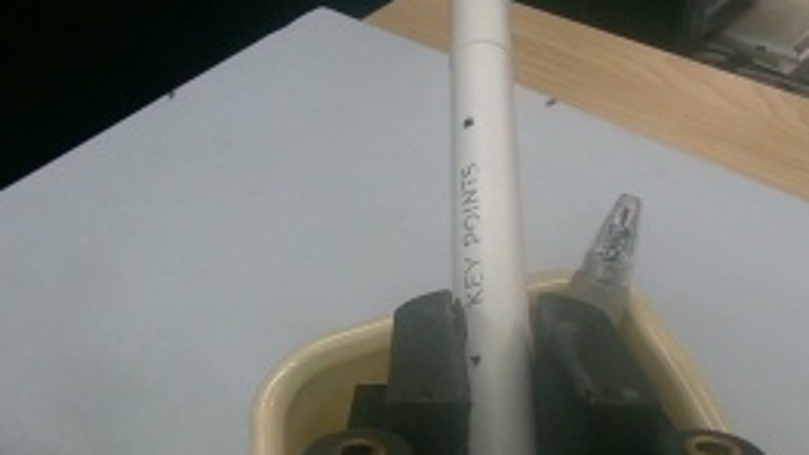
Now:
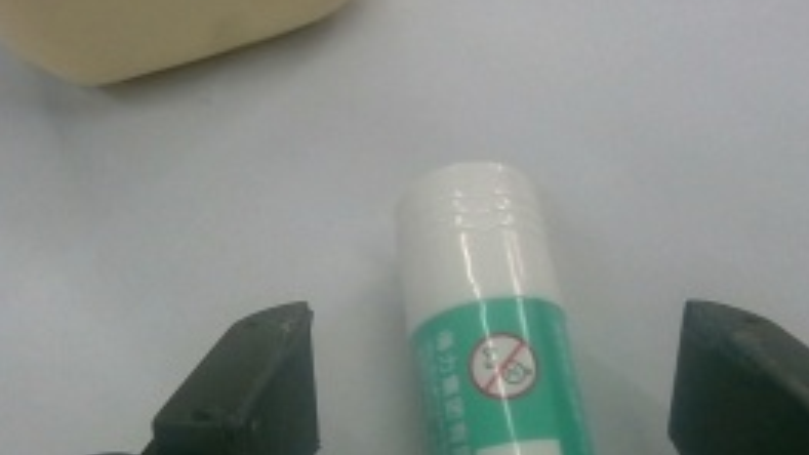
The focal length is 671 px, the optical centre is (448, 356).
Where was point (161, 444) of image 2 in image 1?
on the gripper
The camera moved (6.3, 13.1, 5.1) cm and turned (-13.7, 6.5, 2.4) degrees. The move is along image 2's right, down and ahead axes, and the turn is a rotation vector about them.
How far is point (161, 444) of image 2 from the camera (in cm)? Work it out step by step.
Match in image 1: it moves with the camera, so can't triangulate
Depth by eye: about 6.7 cm
